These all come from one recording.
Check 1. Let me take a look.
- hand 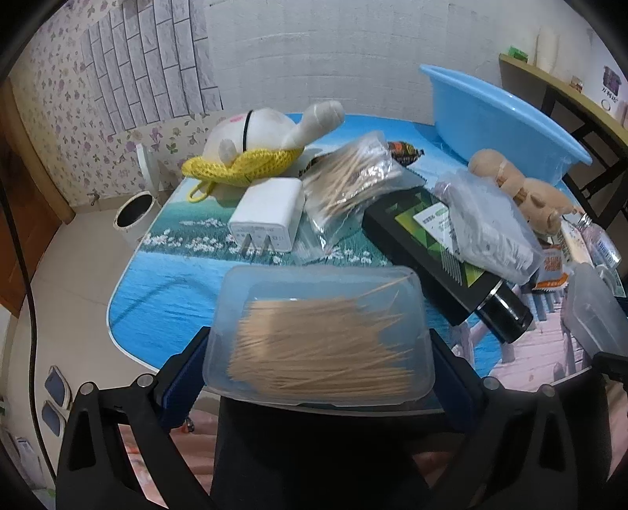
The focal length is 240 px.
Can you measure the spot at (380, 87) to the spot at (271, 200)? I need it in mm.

679 millimetres

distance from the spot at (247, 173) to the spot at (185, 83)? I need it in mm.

795 millimetres

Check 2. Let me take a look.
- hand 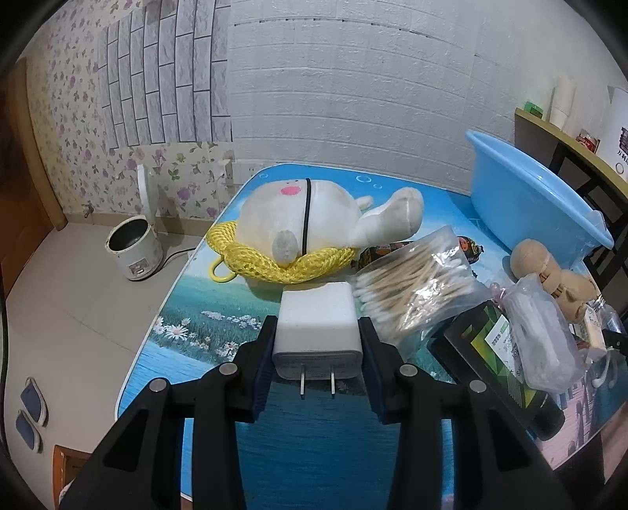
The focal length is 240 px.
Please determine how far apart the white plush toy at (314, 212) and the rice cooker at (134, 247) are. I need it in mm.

880 millimetres

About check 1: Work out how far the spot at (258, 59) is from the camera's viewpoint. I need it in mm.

515 millimetres

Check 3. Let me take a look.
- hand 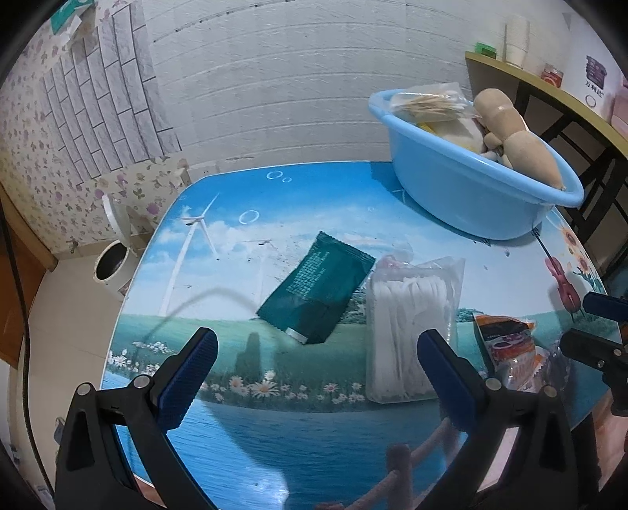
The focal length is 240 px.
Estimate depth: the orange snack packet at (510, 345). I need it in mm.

112 millimetres

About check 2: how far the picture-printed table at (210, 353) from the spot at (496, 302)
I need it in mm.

196 millimetres

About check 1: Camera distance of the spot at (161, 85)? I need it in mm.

550 millimetres

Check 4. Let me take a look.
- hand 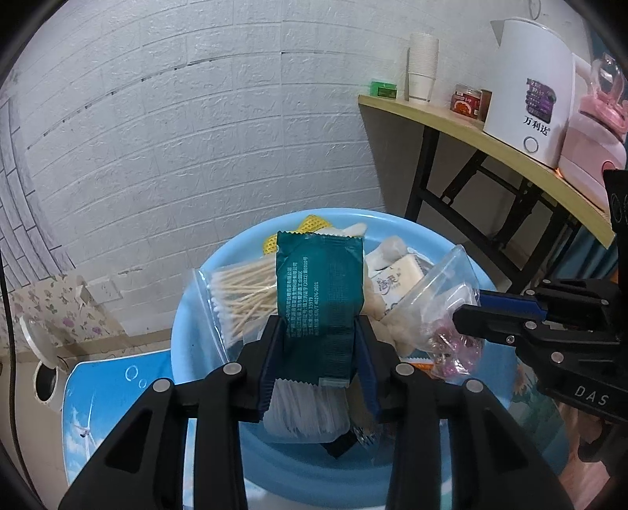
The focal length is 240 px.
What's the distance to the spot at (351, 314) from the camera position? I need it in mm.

117 millimetres

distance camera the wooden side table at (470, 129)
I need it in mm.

257 millimetres

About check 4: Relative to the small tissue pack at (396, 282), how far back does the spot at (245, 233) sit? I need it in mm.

64 millimetres

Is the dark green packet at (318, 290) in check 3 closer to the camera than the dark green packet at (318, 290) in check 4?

Nope

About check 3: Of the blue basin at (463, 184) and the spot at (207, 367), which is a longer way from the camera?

The blue basin at (463, 184)

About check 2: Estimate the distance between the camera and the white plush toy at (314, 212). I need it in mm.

124 millimetres

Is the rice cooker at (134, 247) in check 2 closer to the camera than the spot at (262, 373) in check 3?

Nope

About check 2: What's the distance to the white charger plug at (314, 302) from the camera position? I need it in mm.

114 millimetres

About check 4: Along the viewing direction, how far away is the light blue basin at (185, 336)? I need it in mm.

136 millimetres

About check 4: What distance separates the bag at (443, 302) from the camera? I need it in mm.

132 millimetres

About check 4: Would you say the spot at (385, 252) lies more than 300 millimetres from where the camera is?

Nope

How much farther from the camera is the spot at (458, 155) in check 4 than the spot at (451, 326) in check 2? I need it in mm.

414 millimetres

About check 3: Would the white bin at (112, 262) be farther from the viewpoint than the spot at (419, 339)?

Yep

